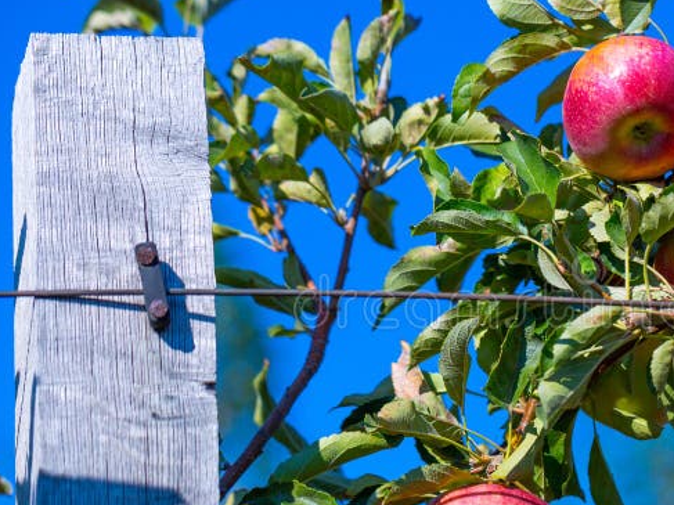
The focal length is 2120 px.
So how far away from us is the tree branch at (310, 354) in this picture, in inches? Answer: approx. 45.8 in
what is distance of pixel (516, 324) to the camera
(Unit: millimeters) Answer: approx. 992 mm
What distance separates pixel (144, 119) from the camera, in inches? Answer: approx. 33.6 in
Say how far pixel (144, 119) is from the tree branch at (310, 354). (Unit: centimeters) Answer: approx. 32.9 cm
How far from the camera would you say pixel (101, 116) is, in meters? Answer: approx. 0.850 m
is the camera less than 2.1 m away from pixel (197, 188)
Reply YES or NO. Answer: YES
